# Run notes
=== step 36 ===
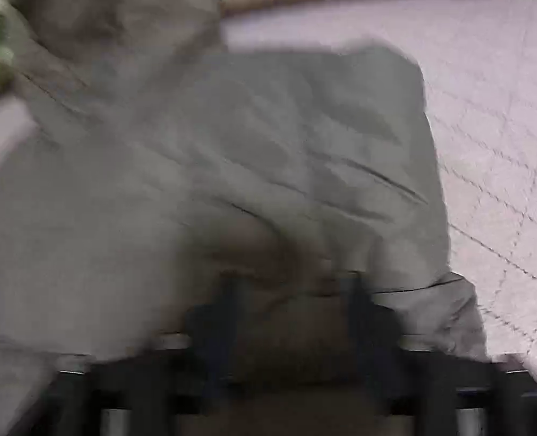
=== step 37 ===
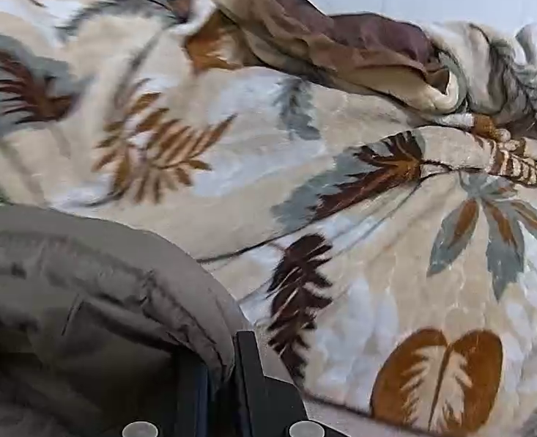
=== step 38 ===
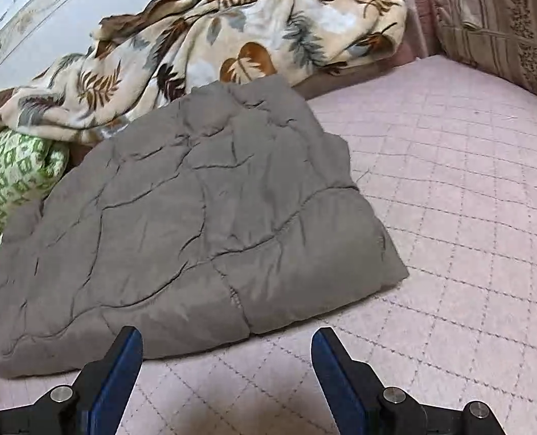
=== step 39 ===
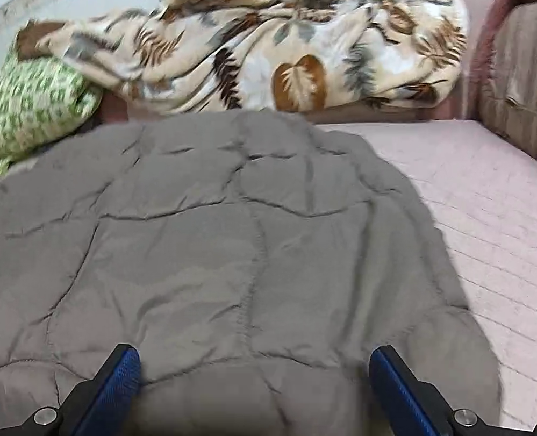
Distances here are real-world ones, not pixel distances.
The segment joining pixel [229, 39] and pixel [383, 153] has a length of 39.0 cm.
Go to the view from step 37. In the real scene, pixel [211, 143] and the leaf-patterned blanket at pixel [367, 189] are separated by 14.9 cm, point to point.
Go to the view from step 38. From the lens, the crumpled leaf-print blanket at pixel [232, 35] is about 51.3 cm away.
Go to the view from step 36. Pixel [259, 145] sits 17.1 cm from the camera.
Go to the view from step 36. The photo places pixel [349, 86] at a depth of 16.3 cm.
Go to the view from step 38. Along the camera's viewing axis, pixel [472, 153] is 28.6 cm out.
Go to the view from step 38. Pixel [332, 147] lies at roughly 24.6 cm from the camera.
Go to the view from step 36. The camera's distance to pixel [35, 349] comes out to 15.9 cm.
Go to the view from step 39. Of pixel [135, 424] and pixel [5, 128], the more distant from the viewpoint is pixel [5, 128].
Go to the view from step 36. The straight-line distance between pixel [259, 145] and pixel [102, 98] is 22.8 cm.
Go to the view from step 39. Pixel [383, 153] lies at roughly 47.0 cm from the camera.
